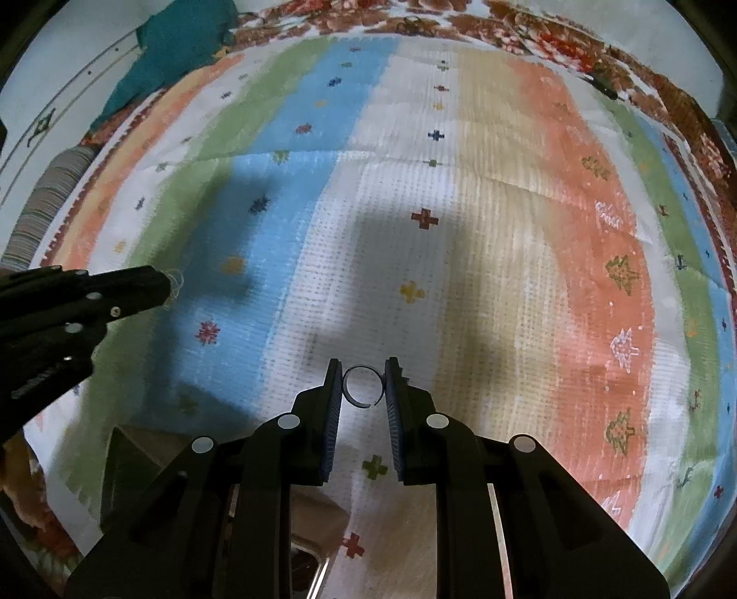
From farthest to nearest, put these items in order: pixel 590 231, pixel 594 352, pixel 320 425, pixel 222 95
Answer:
pixel 222 95 → pixel 590 231 → pixel 594 352 → pixel 320 425

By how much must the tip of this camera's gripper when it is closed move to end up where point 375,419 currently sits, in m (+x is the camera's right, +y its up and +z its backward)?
(0.004, -0.034, -0.030)

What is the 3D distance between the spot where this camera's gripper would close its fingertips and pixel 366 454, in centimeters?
5.9

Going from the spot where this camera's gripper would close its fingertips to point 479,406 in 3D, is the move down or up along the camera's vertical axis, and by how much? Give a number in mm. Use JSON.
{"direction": "down", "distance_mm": 28}

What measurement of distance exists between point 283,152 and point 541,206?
24.5 centimetres

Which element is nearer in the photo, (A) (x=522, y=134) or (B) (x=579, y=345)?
(B) (x=579, y=345)

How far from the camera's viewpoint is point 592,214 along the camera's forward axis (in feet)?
0.639

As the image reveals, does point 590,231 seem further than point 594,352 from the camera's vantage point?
Yes

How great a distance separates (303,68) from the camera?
1.065 feet

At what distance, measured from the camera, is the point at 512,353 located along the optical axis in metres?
0.164

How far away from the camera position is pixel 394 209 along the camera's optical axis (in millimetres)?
206

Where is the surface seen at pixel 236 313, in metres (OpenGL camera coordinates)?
(-0.096, -0.009, -0.193)

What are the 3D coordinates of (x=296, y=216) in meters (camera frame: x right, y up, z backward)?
(-0.056, 0.068, -0.214)

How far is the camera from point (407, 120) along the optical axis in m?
0.250

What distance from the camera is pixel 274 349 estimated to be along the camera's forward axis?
0.594ft

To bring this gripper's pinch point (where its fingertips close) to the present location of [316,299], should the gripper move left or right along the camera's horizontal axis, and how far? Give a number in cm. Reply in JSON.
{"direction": "left", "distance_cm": 3.5}

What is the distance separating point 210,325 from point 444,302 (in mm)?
170

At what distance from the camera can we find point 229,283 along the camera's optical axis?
0.663 feet

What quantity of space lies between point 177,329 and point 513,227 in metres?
0.277

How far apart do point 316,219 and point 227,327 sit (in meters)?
0.106

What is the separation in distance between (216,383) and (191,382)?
0.079 ft

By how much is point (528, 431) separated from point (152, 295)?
230mm

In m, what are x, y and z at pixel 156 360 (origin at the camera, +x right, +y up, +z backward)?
(-0.172, -0.048, -0.181)

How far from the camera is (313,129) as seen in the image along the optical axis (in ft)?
0.845

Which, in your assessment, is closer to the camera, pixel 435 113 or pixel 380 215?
pixel 380 215

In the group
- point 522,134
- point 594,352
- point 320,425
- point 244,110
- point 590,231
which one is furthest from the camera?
point 244,110

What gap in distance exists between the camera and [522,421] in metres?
0.149
